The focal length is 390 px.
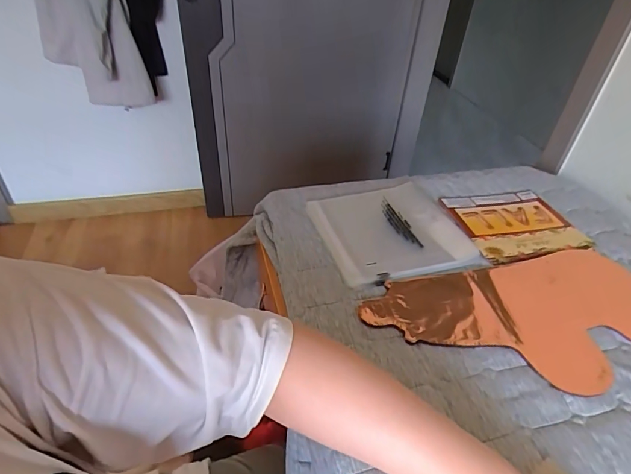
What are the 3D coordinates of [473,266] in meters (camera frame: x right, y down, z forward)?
(0.229, 0.042, 0.568)

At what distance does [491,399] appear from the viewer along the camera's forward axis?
41.9 cm

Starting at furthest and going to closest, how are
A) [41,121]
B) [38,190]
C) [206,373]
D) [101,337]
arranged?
[38,190] → [41,121] → [206,373] → [101,337]

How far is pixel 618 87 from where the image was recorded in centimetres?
84.0

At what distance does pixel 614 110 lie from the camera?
864 millimetres

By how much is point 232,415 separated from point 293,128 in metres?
1.090

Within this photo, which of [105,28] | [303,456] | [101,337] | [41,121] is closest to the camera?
[101,337]

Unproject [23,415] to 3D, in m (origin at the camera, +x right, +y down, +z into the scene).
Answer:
(-0.163, 0.100, 0.222)

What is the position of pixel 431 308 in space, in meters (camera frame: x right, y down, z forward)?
(0.148, 0.091, 0.500)

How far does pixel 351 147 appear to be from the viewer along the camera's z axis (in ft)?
4.530

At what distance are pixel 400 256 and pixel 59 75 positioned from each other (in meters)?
1.230

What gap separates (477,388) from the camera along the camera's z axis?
0.427 metres

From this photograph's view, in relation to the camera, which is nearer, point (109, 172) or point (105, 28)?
point (105, 28)

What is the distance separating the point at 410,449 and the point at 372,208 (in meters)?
0.397

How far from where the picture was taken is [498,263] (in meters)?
0.581

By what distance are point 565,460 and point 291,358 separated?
0.283m

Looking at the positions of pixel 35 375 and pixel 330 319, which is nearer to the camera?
pixel 35 375

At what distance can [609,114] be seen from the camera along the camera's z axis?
0.871m

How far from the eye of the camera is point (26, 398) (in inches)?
8.78

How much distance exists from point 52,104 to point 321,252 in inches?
47.79

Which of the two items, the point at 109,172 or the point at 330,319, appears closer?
the point at 330,319

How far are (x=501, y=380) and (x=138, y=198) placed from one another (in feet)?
5.063

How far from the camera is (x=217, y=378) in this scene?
30.3cm
